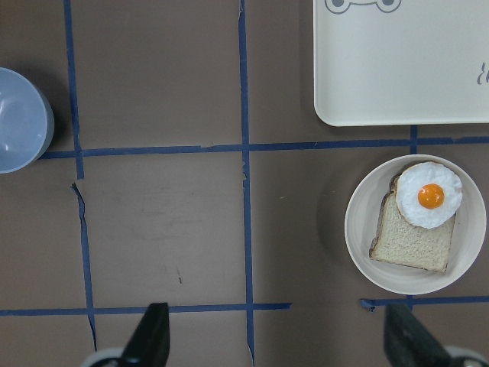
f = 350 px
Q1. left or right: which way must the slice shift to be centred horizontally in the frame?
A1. left

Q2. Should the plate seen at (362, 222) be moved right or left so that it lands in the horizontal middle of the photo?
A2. left

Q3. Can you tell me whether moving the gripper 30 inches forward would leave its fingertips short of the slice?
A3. nope

